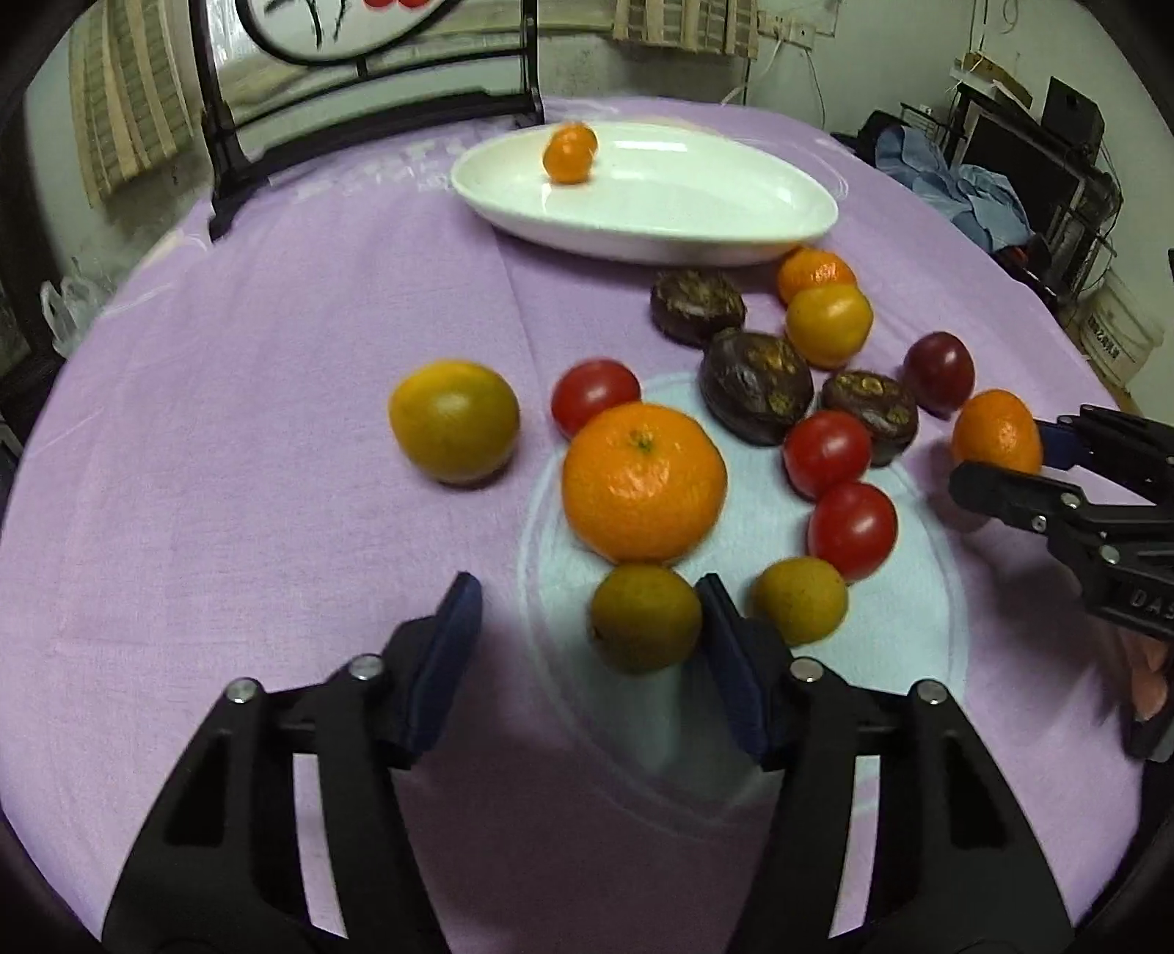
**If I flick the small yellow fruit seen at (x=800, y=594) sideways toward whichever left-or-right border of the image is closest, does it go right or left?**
right

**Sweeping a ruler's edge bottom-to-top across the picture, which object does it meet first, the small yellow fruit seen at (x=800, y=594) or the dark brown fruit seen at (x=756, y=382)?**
the small yellow fruit

